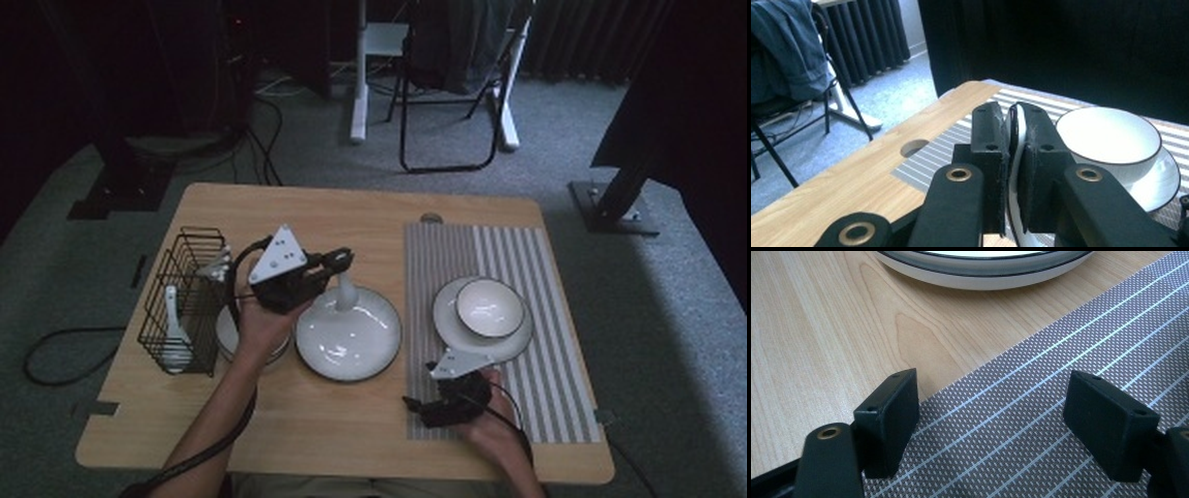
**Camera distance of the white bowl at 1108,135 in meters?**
I'd estimate 0.373 metres.

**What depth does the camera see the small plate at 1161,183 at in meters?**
That's 0.335 metres.

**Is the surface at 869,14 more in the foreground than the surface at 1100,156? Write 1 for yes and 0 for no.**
0

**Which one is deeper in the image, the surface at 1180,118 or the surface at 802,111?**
The farther one is the surface at 802,111.

